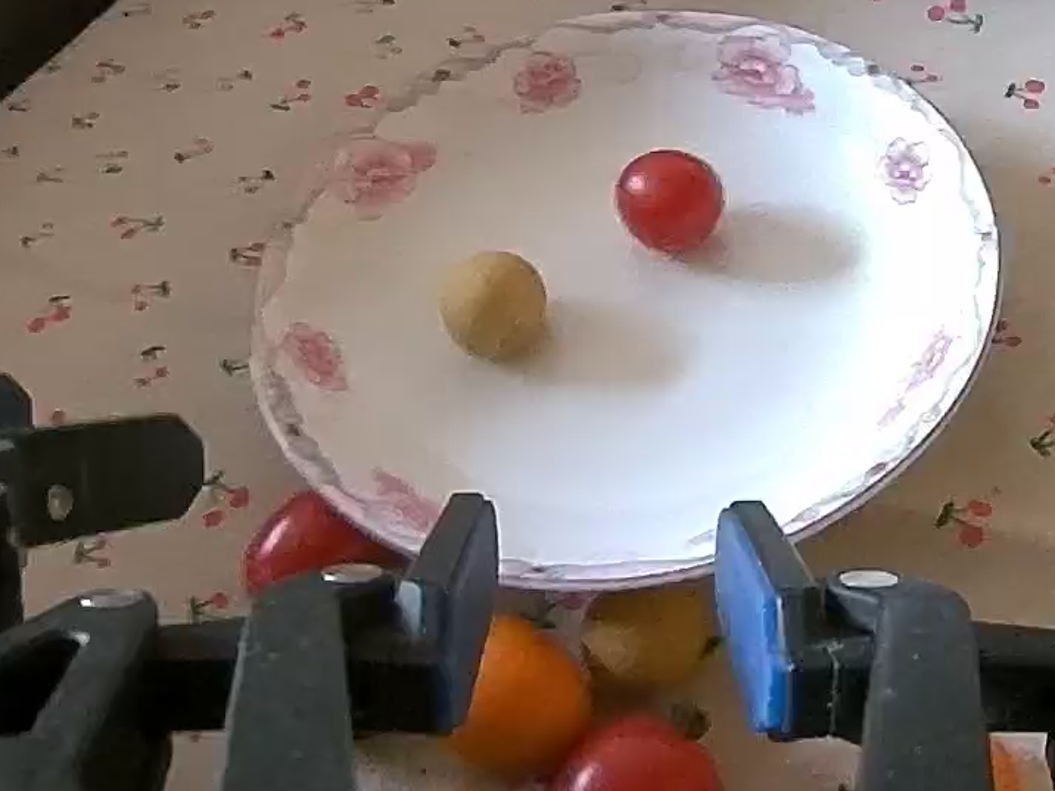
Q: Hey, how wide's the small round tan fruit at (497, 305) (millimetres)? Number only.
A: 27
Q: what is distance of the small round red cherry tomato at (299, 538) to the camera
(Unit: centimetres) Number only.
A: 23.3
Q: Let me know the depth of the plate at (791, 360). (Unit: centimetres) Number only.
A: 26.8
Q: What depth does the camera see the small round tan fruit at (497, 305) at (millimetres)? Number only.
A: 271
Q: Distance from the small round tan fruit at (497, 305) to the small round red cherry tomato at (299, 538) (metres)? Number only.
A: 0.076
